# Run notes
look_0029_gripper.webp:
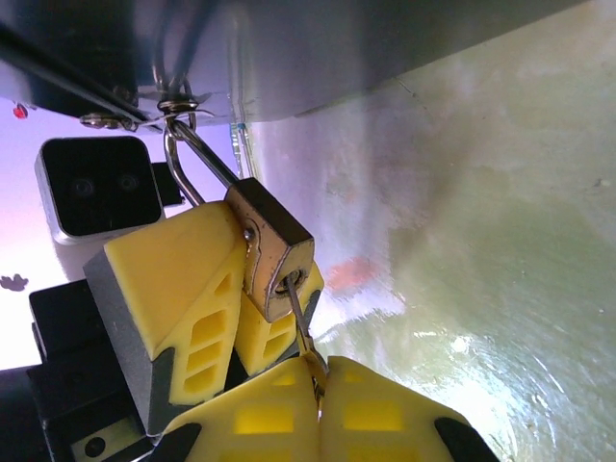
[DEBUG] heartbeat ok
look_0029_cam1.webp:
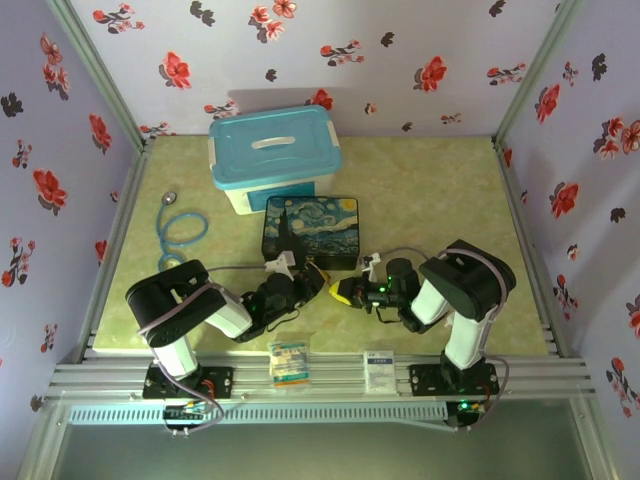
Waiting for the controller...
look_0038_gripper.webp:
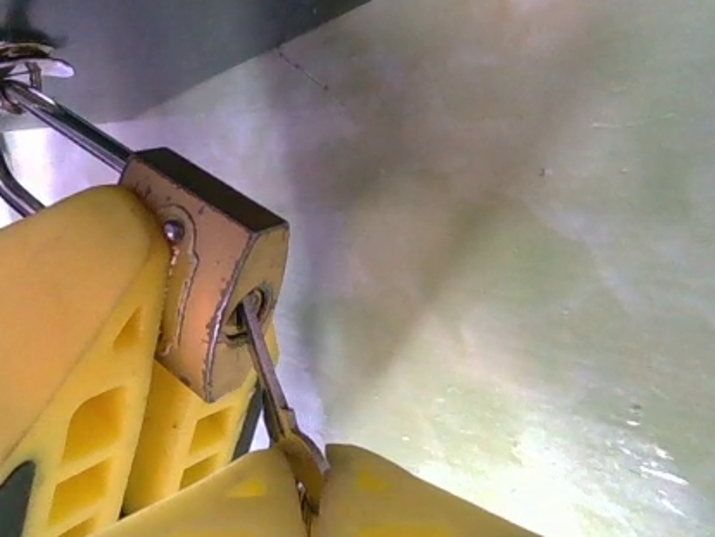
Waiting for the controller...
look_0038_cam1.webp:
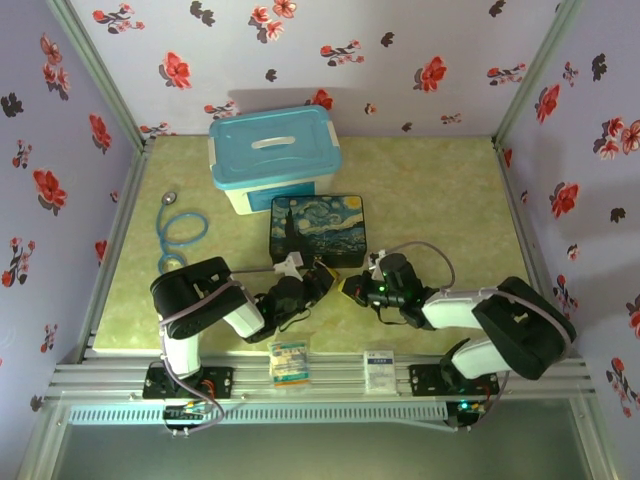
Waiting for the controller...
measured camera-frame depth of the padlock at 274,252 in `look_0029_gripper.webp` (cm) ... 8.6
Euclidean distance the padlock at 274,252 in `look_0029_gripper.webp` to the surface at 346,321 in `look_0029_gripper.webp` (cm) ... 11.7
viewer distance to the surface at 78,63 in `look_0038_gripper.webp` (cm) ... 12.9
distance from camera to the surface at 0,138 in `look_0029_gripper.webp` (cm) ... 60.0
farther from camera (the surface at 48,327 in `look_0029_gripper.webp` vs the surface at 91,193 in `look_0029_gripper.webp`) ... surface at 91,193 in `look_0029_gripper.webp`
